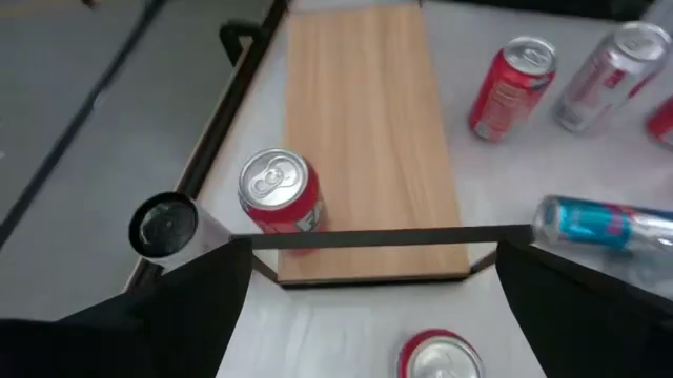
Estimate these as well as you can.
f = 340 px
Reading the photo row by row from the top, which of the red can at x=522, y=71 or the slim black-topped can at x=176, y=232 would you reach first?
the red can
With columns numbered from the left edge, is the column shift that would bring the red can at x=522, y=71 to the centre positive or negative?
negative
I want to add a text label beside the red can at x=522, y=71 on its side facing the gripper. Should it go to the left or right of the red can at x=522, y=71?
left
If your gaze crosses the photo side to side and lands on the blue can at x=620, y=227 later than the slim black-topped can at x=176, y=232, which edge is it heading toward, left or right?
right
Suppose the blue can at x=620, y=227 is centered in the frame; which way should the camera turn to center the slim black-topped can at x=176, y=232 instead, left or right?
left
